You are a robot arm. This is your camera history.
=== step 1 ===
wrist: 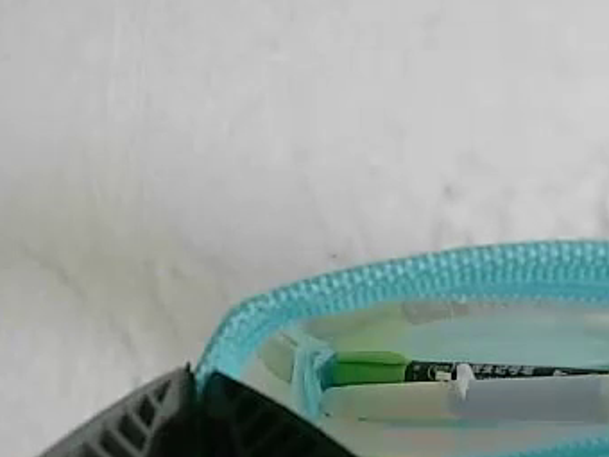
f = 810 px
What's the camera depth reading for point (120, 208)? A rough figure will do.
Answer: 30 cm.
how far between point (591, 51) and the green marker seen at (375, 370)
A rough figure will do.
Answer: 17 cm.
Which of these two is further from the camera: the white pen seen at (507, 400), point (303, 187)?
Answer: Point (303, 187).
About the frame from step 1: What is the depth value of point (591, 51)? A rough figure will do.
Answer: 30 cm.
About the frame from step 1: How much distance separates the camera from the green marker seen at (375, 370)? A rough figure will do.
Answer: 19 cm.
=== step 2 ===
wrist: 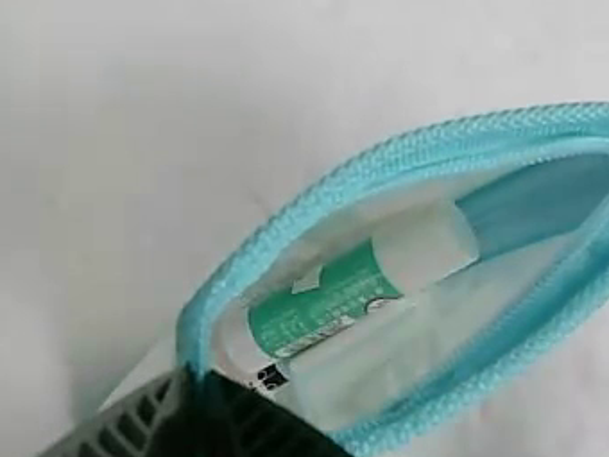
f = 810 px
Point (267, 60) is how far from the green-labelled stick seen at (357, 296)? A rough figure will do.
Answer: 16 cm.
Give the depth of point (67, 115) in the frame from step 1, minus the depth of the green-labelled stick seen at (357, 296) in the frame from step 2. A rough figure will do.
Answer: 12 cm.
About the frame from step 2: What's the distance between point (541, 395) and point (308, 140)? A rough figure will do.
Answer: 12 cm.
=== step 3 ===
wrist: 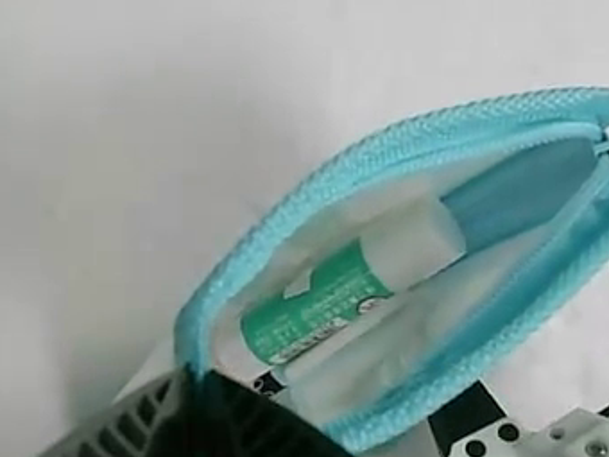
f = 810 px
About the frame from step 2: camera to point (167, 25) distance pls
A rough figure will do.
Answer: 32 cm.
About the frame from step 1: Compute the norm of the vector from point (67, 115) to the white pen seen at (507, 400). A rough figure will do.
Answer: 20 cm.
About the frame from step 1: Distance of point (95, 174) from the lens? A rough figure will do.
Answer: 30 cm.
